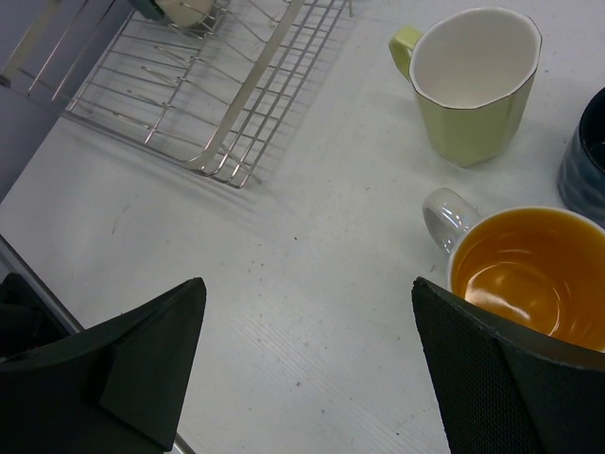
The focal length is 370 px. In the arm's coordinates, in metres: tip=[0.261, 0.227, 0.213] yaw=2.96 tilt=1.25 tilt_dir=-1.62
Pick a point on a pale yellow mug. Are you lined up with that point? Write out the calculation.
Pale yellow mug: at (473, 80)
Going straight down, the gripper lands at: (393, 325)
Gap right in the image ≈ 0.090 m
Gap up in the image ≈ 0.178 m
Image right, in the arm's axes = (cos(yaw), sin(yaw)) = (cos(2.96), sin(2.96)) = (-0.984, 0.181)
Image up, in the arm's axes = (-sin(yaw), cos(yaw)) = (-0.181, -0.984)
Move = gap right × image right + gap up × image up = 0.090 × (-0.984, 0.181) + 0.178 × (-0.181, -0.984) = (-0.121, -0.159) m
Goal = tip + move = (0.261, 0.227) + (-0.121, -0.159) = (0.140, 0.068) m
Distance to move = √((-0.121)² + (-0.159)²) = 0.200 m
Lined up (within 0.02 m)? 0.200 ≥ 0.02, so no
